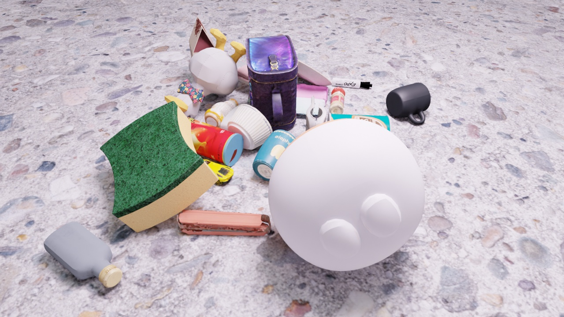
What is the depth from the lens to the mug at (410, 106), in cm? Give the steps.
Edge pixels: (386, 103), (430, 103)
Real size parallel to the image plane ≈ 12.4 cm
Size in pixels = 430 - 386 = 44 px
Focal length ≈ 400 px
Depth = focal length · real size / size in pixels = 400 · 12.4 / 44 = 112.7 cm
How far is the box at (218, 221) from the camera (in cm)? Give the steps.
Edge pixels: (177, 222), (270, 223)
Real size parallel to the image plane ≈ 18.3 cm
Size in pixels = √((270 - 177)² + (223 - 222)²) = 93 px
Depth = focal length · real size / size in pixels = 400 · 18.3 / 93 = 78.7 cm
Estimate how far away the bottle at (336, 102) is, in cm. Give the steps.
Edge pixels: (338, 86), (336, 113)
Real size parallel to the image plane ≈ 7.9 cm
Size in pixels = √((338 - 336)² + (113 - 86)²) = 27 px
Depth = focal length · real size / size in pixels = 400 · 7.9 / 27 = 117.0 cm
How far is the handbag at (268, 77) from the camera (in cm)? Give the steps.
Edge pixels: (269, 36), (274, 130)
Real size parallel to the image plane ≈ 24.4 cm
Size in pixels = √((274 - 269)² + (130 - 36)²) = 94 px
Depth = focal length · real size / size in pixels = 400 · 24.4 / 94 = 103.8 cm
